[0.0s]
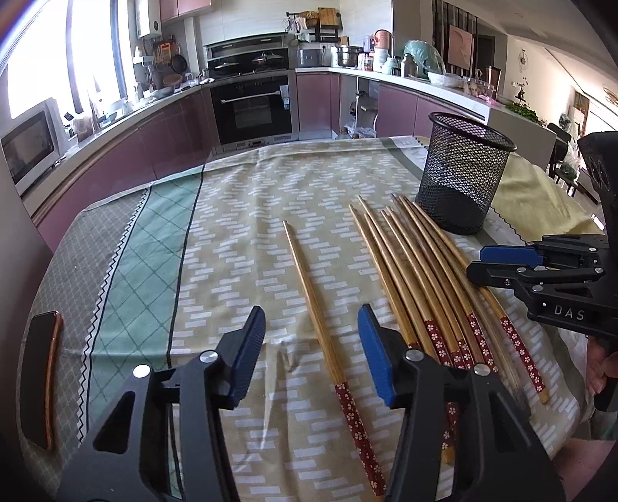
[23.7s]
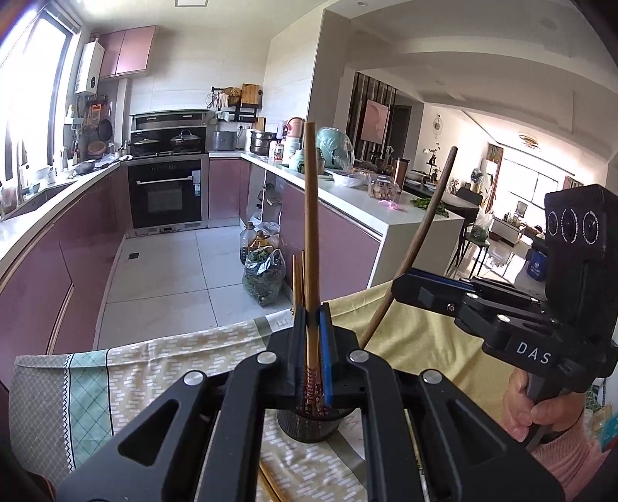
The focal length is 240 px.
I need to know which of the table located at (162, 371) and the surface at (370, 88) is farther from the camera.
I think the surface at (370, 88).

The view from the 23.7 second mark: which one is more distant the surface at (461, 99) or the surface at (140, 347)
The surface at (461, 99) is further.

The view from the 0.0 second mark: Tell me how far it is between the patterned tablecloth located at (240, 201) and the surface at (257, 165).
Roughly 3 inches in a straight line.

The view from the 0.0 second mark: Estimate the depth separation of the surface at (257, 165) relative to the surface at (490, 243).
Approximately 4 inches.

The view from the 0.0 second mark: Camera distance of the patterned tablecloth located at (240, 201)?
The patterned tablecloth located at (240, 201) sits about 10 inches away.

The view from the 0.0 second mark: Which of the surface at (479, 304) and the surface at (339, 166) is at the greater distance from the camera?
The surface at (339, 166) is more distant.

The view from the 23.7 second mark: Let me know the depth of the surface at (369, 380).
The surface at (369, 380) sits about 3 inches away.

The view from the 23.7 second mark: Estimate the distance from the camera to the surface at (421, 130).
I'd estimate 154 inches.

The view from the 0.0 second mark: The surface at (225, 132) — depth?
It's roughly 83 inches from the lens.

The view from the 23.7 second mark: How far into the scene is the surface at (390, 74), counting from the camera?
Looks like 117 inches.

